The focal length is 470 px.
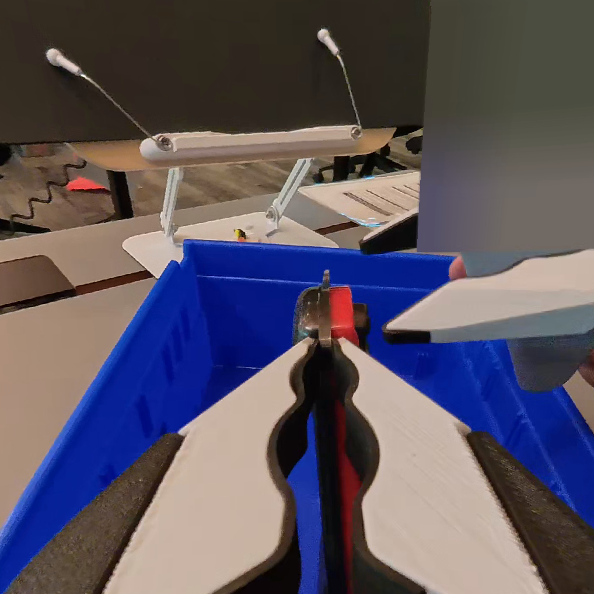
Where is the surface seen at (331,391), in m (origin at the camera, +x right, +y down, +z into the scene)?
(0.011, 0.030, 0.142)

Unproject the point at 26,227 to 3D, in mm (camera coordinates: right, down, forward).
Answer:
(-1186, -269, 2279)

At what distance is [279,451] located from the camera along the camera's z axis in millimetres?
89

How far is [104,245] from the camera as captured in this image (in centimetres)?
59.6

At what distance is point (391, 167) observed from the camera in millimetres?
3309

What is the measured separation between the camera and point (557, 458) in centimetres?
19.5

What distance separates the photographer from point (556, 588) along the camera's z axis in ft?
0.19

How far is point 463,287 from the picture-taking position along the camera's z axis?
0.15 metres

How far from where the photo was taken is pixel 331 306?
0.533 ft

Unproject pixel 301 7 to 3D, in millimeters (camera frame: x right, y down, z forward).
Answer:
(8, -254, 492)

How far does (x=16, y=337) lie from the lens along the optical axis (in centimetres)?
41.7

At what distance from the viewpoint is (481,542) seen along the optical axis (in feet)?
0.21
